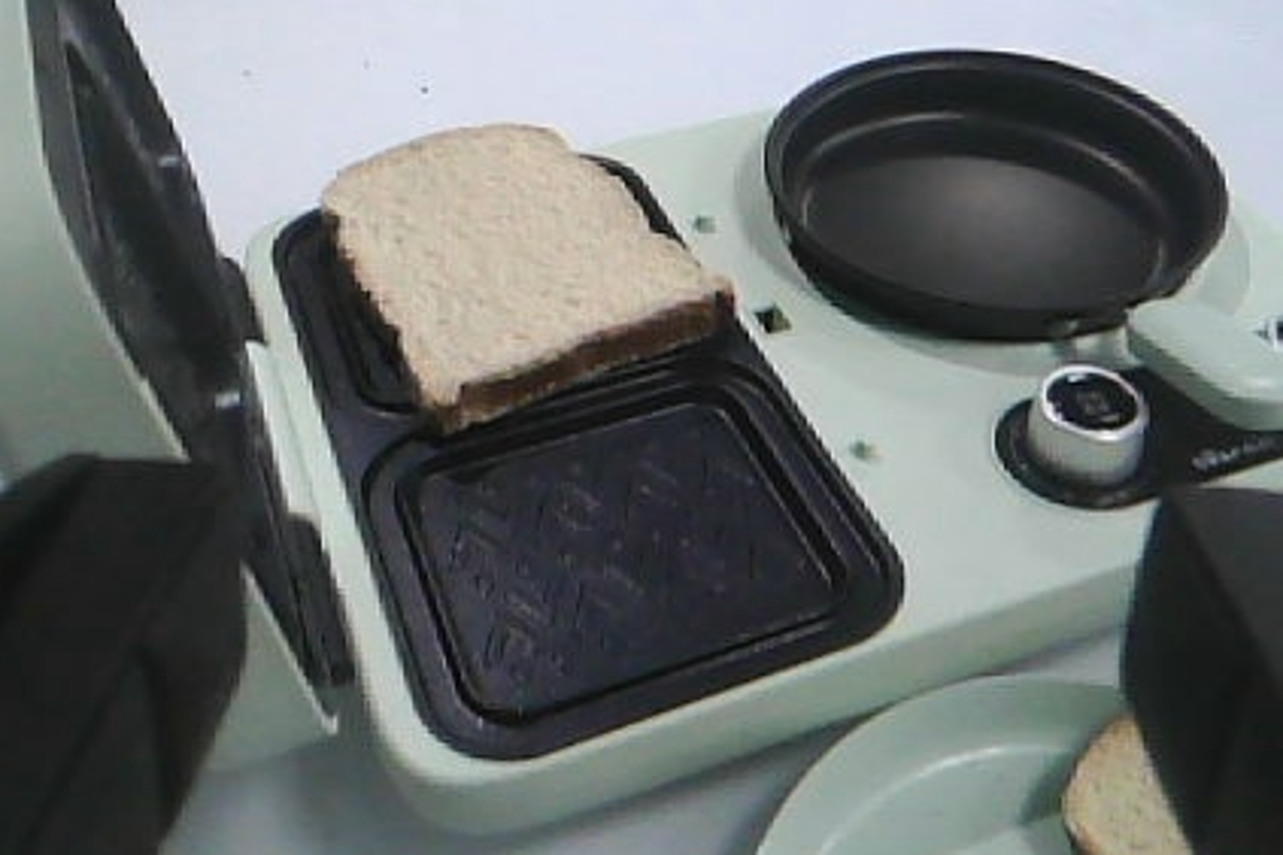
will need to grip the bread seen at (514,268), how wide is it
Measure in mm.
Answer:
95 millimetres
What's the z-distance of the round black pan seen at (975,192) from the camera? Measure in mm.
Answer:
564 millimetres
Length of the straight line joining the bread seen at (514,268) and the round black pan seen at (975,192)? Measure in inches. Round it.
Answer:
7 inches
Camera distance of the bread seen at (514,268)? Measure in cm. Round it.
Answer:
49 centimetres
